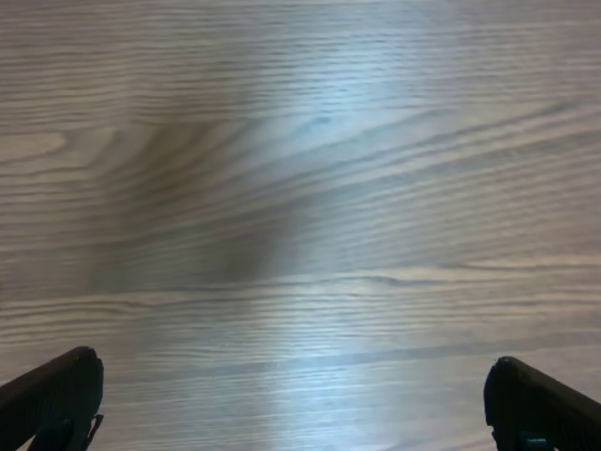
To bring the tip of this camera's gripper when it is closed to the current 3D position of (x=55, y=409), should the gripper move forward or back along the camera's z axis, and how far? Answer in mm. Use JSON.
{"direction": "back", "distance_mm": 18}

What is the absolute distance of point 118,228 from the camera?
0.301 m

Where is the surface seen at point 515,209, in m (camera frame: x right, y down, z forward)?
(0.169, -0.012, 0.320)

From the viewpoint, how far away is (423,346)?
0.341 metres

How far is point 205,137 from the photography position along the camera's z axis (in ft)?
0.956

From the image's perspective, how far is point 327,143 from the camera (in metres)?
0.298

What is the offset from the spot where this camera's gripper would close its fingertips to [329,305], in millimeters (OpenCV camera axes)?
(25, 30, 232)

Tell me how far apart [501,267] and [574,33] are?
18.0cm

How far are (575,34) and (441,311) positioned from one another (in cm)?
22.8

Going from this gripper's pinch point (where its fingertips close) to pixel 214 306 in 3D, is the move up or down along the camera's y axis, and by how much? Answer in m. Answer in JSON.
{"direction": "down", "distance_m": 0.030}

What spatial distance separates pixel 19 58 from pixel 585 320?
0.481m

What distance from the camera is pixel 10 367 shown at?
0.320 m

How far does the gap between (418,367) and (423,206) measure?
140 mm

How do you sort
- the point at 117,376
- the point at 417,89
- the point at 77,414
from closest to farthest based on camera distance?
the point at 77,414 → the point at 417,89 → the point at 117,376

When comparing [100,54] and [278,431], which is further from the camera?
[278,431]

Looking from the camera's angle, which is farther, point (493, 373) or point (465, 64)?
point (465, 64)

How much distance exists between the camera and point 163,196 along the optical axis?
29.8cm

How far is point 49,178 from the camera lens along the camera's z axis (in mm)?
290

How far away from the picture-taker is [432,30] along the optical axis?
0.938 feet

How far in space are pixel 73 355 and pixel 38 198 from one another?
256mm

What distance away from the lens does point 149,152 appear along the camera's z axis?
11.45 inches

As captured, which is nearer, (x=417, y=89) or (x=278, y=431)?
(x=417, y=89)

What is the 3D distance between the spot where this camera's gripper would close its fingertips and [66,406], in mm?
48

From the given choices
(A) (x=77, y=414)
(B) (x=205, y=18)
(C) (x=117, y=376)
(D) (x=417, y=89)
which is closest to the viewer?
(A) (x=77, y=414)

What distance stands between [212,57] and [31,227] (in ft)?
0.597

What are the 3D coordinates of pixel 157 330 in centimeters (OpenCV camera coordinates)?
(-11.4, 8.3, 32.2)

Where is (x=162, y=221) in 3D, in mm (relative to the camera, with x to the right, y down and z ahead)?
(-103, -3, 303)
